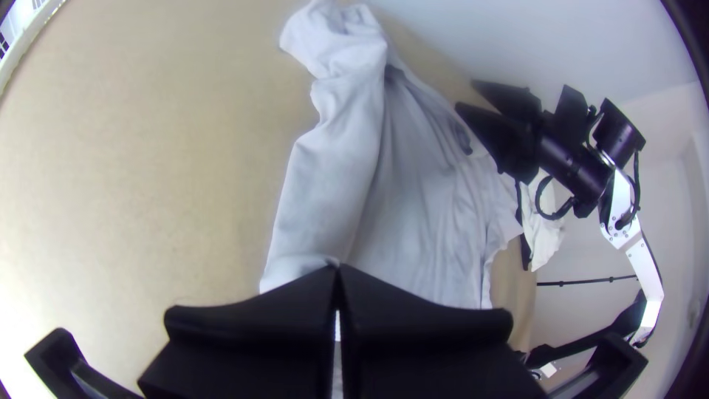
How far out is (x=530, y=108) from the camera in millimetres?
230

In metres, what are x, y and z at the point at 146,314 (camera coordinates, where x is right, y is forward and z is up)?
(-0.150, 0.146, -0.087)

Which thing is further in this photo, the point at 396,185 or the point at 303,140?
the point at 396,185

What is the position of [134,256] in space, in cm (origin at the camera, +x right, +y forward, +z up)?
(-15.7, 15.0, -4.0)

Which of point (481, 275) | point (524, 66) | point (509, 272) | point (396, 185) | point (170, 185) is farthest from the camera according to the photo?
point (524, 66)

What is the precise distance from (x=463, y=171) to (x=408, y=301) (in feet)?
1.24

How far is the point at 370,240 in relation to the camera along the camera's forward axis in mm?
264

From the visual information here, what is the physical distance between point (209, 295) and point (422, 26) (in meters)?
0.76

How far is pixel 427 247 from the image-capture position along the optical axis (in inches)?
12.23

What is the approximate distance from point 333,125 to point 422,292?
22.5cm

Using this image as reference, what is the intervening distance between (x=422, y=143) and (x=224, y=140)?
25.6 centimetres

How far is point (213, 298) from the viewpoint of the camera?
0.18m

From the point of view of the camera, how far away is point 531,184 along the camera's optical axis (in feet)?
1.54

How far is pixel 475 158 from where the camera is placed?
41.8 cm

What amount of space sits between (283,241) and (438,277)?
0.718 ft

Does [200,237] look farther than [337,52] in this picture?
No

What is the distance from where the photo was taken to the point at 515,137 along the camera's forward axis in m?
0.19

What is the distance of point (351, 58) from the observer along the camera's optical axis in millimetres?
227

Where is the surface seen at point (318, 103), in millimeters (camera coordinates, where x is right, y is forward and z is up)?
(-16, 219, 92)

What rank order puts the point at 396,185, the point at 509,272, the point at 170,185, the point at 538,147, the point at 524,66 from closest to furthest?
the point at 170,185 → the point at 538,147 → the point at 396,185 → the point at 509,272 → the point at 524,66

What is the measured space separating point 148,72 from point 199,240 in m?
0.17

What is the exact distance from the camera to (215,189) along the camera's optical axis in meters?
0.19

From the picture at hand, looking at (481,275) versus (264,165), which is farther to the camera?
(481,275)
